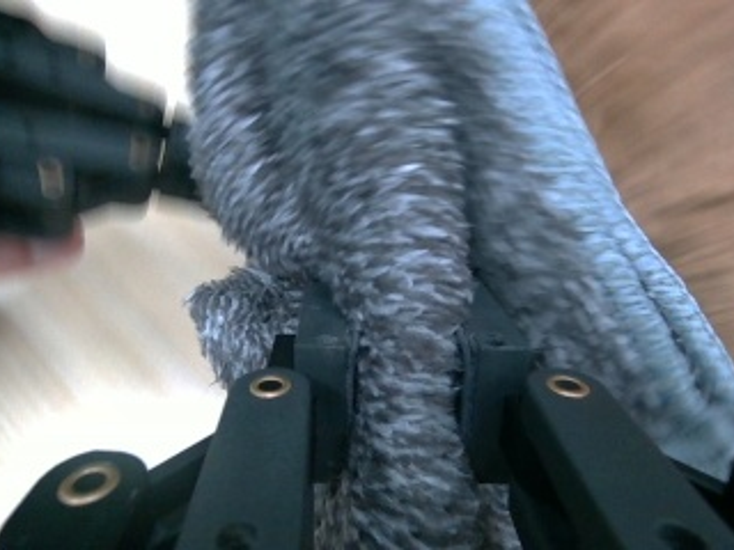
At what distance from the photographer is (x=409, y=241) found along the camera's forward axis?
8.1 cm

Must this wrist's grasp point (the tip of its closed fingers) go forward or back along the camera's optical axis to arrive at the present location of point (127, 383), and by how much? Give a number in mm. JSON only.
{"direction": "forward", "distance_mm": 71}

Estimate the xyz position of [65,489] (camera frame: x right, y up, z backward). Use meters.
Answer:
(-0.034, -0.024, -0.055)

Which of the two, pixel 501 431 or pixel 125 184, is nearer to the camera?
pixel 501 431

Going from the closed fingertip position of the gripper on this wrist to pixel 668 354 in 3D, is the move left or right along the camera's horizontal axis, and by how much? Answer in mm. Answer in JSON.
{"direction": "right", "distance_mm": 52}

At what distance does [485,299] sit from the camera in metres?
0.088

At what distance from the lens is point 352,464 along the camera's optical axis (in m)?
0.081

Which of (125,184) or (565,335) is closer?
(565,335)

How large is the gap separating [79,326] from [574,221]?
185 mm

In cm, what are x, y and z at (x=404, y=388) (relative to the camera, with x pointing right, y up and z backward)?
(0.6, -1.8, -7.9)

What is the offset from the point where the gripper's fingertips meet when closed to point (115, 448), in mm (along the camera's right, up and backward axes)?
(-94, -56, -62)

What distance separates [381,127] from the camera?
84mm

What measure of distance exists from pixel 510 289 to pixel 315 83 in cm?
5.1

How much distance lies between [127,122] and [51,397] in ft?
0.371

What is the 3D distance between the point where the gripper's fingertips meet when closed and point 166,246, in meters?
0.129

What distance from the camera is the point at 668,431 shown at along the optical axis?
9.4cm

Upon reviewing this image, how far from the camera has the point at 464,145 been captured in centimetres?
8.9

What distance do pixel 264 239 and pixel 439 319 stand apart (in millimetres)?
38

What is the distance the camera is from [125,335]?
191 millimetres

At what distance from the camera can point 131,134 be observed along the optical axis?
0.444 feet

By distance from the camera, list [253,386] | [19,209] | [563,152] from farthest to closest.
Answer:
[19,209], [563,152], [253,386]

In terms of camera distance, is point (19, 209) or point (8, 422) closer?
point (19, 209)

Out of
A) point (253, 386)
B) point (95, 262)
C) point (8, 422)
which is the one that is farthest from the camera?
point (95, 262)

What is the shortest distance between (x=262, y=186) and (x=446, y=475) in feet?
0.196

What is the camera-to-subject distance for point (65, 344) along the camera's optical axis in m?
0.190

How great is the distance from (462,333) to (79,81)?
119 mm

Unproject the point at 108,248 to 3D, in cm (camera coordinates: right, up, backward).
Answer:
(-10.9, 1.1, -20.6)
